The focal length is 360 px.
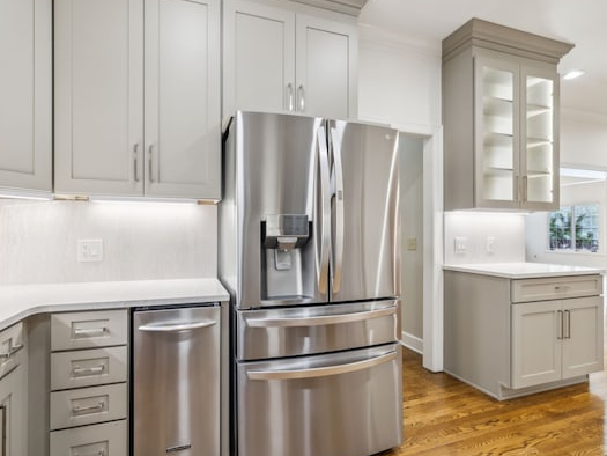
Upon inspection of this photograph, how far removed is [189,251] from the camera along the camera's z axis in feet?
7.35

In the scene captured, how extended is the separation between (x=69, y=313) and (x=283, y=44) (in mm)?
1831

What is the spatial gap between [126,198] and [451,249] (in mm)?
2583

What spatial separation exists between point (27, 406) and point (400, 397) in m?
1.75

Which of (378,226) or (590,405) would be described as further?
(590,405)

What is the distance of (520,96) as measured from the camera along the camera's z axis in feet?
9.93

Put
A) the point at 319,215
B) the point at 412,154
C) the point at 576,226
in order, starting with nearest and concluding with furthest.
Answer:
the point at 319,215, the point at 412,154, the point at 576,226

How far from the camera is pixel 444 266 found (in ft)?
10.2

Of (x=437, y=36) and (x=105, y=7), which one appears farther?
(x=437, y=36)

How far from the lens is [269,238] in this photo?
5.61 ft

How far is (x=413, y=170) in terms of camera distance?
11.9 ft

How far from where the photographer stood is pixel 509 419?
7.82ft

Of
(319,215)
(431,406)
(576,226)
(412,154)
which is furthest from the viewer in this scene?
(576,226)

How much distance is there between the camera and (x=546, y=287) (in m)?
2.68

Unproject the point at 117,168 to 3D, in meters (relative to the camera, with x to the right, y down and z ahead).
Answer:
(-0.96, -0.31, 1.82)

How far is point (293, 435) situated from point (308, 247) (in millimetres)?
899

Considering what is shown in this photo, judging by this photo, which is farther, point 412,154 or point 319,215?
point 412,154

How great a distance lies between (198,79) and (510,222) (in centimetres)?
297

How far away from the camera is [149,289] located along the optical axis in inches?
72.4

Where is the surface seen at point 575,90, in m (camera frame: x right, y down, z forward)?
(3.00, -1.52, 4.17)

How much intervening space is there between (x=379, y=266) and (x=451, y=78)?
2.04m

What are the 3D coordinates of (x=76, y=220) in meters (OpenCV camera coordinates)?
(-1.32, -0.04, 2.04)

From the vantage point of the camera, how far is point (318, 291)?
5.82 feet
